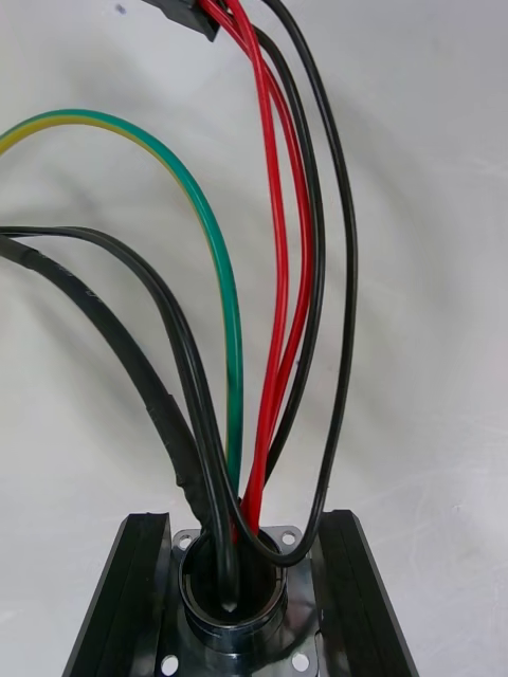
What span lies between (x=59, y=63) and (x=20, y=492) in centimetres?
14.4

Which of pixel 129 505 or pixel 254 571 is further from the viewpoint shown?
pixel 129 505

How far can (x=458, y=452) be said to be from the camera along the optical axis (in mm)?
128

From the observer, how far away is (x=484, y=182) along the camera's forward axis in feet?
0.398

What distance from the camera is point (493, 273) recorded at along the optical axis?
12.3 cm

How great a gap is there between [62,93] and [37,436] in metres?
0.113

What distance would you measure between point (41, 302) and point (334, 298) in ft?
0.315

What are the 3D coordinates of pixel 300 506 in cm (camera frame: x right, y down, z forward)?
(1.6, 5.5, 13.5)

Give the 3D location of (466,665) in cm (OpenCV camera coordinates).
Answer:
(7.0, 10.7, 13.3)

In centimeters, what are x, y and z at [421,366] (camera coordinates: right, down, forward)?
(5.3, 0.9, 12.7)

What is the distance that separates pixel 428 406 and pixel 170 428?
82 millimetres

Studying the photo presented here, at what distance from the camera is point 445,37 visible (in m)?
0.119

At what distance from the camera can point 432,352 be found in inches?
4.99

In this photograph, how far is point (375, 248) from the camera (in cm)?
12.6

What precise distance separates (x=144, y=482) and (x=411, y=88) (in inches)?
5.88

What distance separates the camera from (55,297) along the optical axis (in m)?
0.137

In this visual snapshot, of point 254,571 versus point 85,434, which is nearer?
point 254,571

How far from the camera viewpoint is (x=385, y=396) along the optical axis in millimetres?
129

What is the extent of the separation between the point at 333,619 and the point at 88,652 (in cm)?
4.1

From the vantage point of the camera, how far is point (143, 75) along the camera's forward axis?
12.8cm
